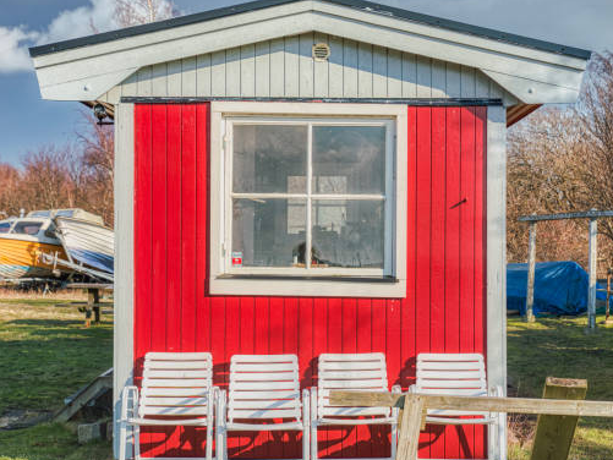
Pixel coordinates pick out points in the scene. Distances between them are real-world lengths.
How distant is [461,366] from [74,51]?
3.65 meters

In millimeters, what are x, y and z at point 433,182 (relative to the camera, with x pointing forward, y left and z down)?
(4610, -957, -354)

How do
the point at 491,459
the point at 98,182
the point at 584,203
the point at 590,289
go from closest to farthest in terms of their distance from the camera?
1. the point at 491,459
2. the point at 590,289
3. the point at 584,203
4. the point at 98,182

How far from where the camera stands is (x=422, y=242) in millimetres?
4599

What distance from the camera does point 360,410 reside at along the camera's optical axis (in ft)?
14.3

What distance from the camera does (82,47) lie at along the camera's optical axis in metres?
4.51

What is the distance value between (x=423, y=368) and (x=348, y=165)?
1.62 meters

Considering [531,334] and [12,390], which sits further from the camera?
[531,334]

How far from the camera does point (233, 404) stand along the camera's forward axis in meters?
4.35

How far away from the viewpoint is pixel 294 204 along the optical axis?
4.76 metres

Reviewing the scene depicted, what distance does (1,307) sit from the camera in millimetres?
14672

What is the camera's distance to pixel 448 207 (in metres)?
4.60

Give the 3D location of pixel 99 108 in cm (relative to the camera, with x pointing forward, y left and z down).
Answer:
(489, 164, -96)

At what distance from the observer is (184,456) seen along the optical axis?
4.51 meters

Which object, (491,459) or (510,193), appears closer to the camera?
(491,459)

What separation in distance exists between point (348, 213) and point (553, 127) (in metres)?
17.2

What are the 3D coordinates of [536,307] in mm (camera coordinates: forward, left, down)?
(14018, -5261, 1776)

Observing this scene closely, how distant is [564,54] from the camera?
440 cm

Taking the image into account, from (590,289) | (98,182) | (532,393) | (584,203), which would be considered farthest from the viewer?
(98,182)

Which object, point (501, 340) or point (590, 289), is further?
point (590, 289)

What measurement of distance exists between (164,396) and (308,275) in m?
1.37

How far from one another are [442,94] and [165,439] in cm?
327

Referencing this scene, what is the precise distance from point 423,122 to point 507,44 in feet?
2.65
